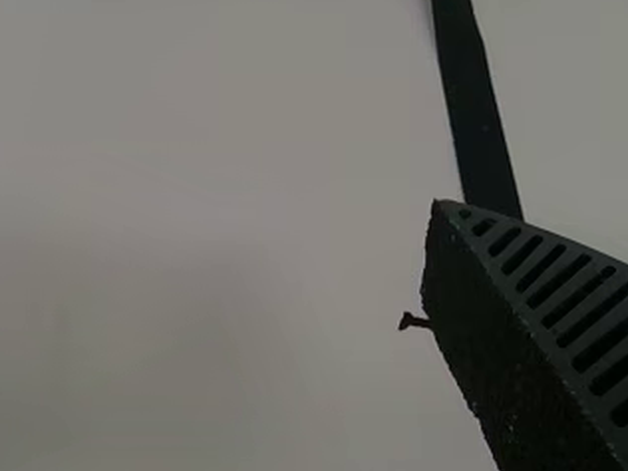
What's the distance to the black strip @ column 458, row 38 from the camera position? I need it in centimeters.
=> Somewhere near 42.3 centimeters.
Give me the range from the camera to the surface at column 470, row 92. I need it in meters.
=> Looks like 0.400 meters.
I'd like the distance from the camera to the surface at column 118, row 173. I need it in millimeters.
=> Close to 348 millimeters.
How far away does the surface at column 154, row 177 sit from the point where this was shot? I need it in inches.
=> About 13.7 inches.
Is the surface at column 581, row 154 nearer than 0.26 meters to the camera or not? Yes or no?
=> no
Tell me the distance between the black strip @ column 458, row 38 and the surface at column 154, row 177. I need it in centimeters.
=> 18.3 centimeters
